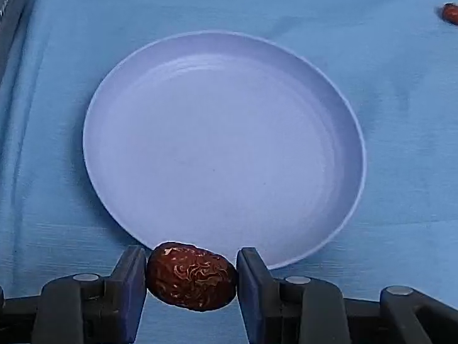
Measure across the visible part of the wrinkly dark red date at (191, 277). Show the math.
Physical size ≈ 1.9 cm
Edges: (184, 308), (199, 247)
Size in the image = sqrt((199 - 184)^2 + (308 - 247)^2) = 63 px
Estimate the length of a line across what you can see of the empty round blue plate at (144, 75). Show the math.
Physical size ≈ 20.2 cm
Edges: (84, 121), (366, 171)
Size in the image = sqrt((366 - 84)^2 + (171 - 121)^2) = 286 px
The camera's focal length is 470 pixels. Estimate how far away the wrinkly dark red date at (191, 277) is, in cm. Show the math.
Distance = focal length * physical size / size in the image = 470 * 1.9 / 63 = 14.2 cm
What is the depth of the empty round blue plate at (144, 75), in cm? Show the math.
Distance = focal length * physical size / size in the image = 470 * 20.2 / 286 = 33.2 cm
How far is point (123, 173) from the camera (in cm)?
31.7
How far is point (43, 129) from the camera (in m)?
0.328
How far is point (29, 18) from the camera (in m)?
0.388
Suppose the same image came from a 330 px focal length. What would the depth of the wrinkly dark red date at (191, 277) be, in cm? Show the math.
Distance = focal length * physical size / size in the image = 330 * 1.9 / 63 = 10.0 cm
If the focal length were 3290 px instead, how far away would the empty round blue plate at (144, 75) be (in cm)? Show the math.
Distance = focal length * physical size / size in the image = 3290 * 20.2 / 286 = 232.4 cm
